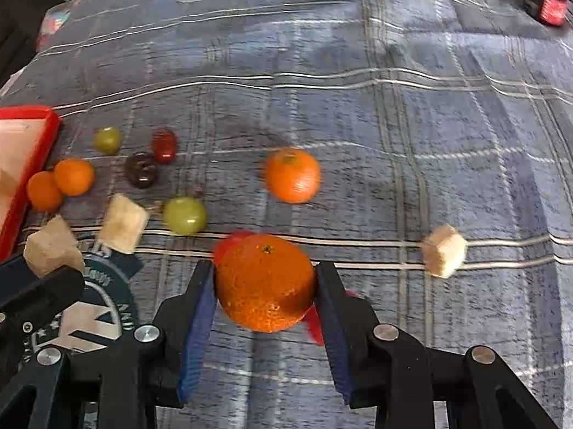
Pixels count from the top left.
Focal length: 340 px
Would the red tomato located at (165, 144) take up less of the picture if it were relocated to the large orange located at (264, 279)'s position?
No
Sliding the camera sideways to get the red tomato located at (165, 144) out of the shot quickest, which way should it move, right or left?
Right
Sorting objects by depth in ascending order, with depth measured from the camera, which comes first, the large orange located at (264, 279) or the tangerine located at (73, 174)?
The large orange
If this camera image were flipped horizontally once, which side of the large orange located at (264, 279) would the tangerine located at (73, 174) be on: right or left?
Right
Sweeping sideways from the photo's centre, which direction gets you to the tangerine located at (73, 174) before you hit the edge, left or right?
Left
